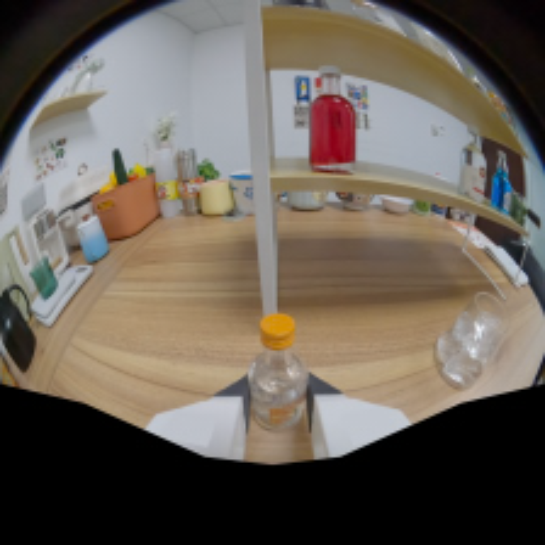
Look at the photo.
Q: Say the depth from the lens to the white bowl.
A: Approximately 52.3 centimeters.
